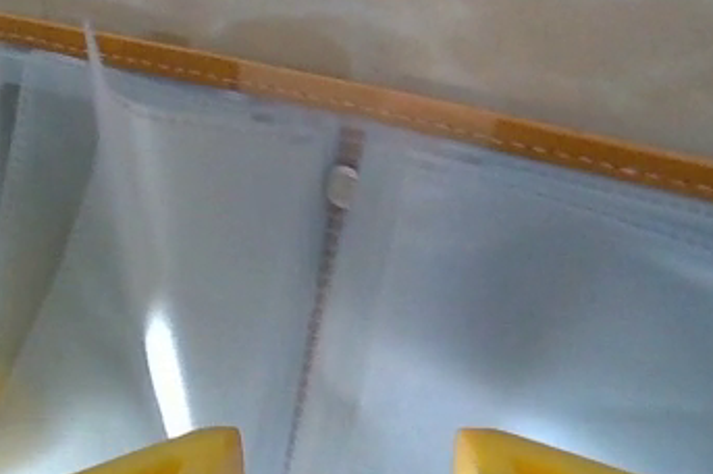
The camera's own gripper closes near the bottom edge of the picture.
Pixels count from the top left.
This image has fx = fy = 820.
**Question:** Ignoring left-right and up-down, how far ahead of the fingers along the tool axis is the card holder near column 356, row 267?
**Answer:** 33 mm

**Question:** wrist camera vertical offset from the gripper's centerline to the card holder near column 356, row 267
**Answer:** 6 mm up

